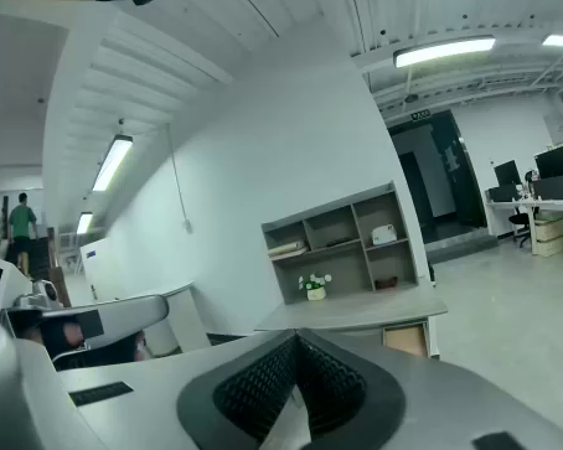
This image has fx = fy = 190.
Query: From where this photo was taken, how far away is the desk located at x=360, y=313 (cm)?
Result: approximately 81.1 cm
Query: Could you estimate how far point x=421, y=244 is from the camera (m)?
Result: approximately 0.927 m
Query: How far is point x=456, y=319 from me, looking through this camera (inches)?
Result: approximately 47.8 in
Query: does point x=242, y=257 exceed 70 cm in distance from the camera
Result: yes
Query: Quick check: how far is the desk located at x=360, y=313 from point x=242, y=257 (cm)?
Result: approximately 100.0 cm
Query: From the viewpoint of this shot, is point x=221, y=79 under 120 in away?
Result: yes
